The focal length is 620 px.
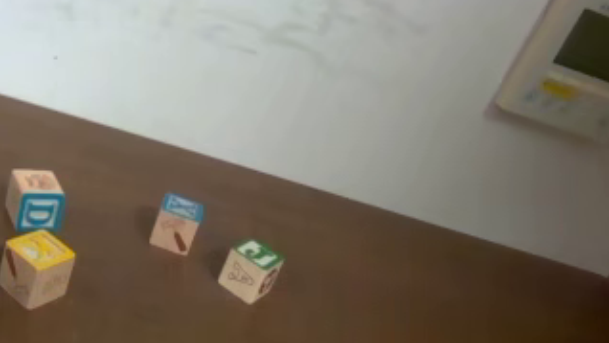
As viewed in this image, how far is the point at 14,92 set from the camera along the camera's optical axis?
56.9cm

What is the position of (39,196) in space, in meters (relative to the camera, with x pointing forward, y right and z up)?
(0.393, -0.177, -0.016)

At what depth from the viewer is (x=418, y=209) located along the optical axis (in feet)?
2.347

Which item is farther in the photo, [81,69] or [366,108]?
[366,108]

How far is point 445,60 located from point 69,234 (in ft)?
1.330

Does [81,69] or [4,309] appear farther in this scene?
[81,69]

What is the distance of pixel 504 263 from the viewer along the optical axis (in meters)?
0.704

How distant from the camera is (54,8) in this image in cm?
54.6

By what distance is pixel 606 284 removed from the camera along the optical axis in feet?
2.522

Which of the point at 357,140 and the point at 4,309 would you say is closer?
the point at 4,309

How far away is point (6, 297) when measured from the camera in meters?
0.334

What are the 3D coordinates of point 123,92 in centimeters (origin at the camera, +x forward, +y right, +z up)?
(59.2, -17.7, 7.7)

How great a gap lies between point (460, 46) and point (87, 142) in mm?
370

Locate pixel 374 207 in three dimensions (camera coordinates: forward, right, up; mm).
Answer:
(696, 72, -40)

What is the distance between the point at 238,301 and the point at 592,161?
1.550 feet

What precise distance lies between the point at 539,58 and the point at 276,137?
0.266 meters

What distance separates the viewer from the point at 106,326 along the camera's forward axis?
0.350m

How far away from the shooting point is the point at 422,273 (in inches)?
23.44

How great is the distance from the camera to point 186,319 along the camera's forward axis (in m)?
0.390

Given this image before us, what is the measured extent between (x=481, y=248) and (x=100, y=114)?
0.432 m

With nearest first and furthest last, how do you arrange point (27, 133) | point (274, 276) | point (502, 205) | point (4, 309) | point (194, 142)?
1. point (4, 309)
2. point (274, 276)
3. point (27, 133)
4. point (194, 142)
5. point (502, 205)

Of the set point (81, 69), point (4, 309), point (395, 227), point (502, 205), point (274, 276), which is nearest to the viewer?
point (4, 309)

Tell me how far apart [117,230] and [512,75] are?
0.427 meters
